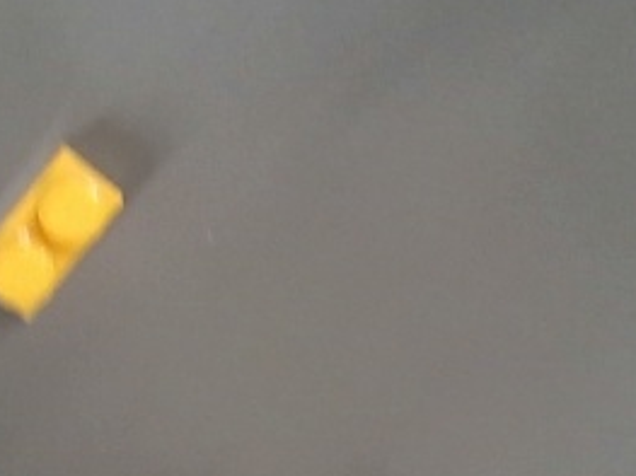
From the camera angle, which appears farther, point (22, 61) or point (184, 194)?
point (184, 194)

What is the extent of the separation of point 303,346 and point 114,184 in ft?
0.39

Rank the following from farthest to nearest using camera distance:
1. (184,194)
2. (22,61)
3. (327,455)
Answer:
1. (327,455)
2. (184,194)
3. (22,61)

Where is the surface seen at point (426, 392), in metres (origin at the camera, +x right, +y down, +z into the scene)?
(0.055, 0.079, 0.477)

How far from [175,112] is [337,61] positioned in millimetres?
77

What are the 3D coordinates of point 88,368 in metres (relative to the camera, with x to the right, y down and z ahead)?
(-0.105, 0.060, 0.420)

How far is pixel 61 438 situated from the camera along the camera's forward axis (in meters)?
0.42

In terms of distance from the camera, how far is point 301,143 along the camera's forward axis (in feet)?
1.43

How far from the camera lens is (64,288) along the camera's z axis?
1.347ft

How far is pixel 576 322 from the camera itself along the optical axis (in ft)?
1.64

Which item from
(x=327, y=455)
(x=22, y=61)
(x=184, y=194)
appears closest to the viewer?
(x=22, y=61)

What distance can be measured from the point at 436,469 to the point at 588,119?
192 mm

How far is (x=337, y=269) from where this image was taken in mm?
450

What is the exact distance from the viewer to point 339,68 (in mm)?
435

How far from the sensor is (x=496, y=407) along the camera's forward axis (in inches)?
19.37

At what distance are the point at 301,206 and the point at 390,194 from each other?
0.04m

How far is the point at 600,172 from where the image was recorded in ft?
1.60

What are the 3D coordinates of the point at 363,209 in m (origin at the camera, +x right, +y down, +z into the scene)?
(0.021, -0.013, 0.450)

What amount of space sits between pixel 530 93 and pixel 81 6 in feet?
0.70

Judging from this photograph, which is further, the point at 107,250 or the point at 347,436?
the point at 347,436

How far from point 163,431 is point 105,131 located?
0.14 m

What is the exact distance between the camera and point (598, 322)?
503 millimetres

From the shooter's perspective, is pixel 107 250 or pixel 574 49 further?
pixel 574 49
